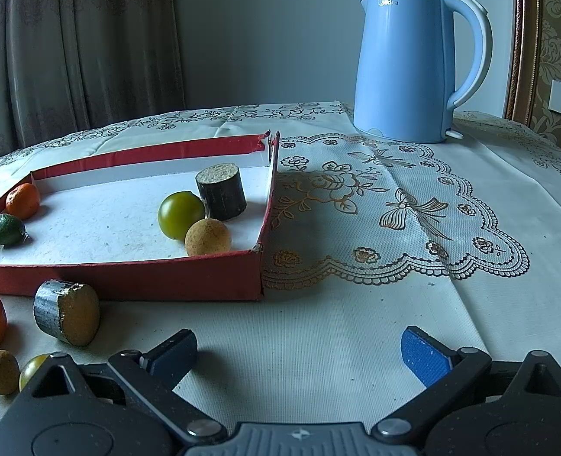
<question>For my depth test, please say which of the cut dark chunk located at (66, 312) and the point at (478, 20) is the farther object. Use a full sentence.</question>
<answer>Measured from the camera, the farther of the cut dark chunk located at (66, 312) and the point at (478, 20) is the point at (478, 20).</answer>
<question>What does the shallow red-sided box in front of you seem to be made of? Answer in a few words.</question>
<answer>Cardboard or stiff paper</answer>
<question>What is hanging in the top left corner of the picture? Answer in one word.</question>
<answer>Curtain</answer>
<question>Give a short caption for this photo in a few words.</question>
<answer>Gripper over a table with assorted produce</answer>
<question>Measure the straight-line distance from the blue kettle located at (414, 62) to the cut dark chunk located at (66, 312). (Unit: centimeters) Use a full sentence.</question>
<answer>The estimated distance from the cut dark chunk located at (66, 312) to the blue kettle located at (414, 62) is 44.6 cm.</answer>
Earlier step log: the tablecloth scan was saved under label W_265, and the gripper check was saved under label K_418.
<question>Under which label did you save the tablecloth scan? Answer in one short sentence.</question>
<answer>The tablecloth scan was saved under label W_265.</answer>
